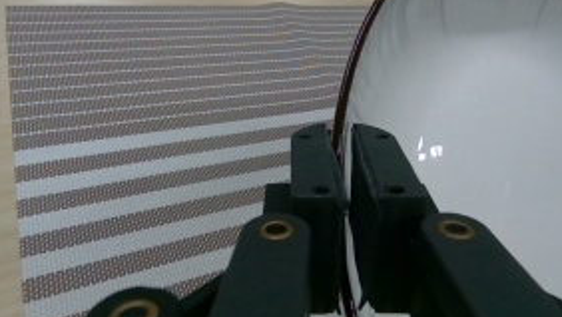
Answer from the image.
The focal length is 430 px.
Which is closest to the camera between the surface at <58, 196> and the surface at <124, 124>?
The surface at <58, 196>.

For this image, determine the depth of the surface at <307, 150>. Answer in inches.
3.7 inches.

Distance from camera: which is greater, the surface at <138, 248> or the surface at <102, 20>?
The surface at <102, 20>.

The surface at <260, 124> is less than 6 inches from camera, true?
No.

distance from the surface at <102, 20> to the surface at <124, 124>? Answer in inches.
4.6 inches.

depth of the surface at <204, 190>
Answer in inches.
10.2 inches.

